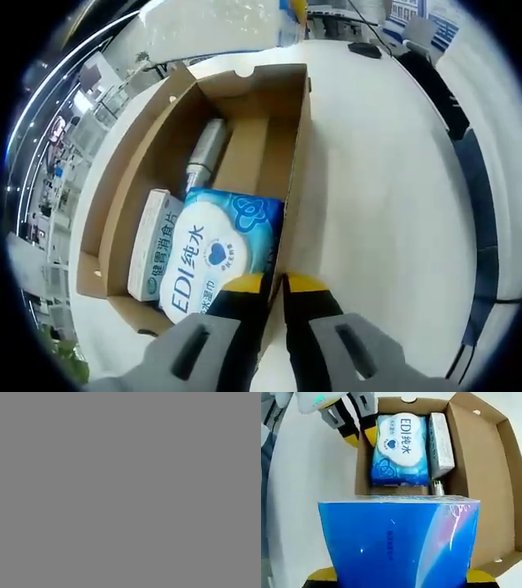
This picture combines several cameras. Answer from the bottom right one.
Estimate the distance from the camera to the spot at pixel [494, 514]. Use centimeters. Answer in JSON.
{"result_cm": 20.2}

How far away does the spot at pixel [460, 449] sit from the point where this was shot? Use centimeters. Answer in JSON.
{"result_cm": 20.9}

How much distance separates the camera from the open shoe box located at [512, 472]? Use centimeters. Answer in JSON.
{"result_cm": 23.9}

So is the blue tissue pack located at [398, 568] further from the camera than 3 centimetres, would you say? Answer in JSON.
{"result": true}

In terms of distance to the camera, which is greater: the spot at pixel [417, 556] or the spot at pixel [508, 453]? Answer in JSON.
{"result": "spot at pixel [508, 453]"}

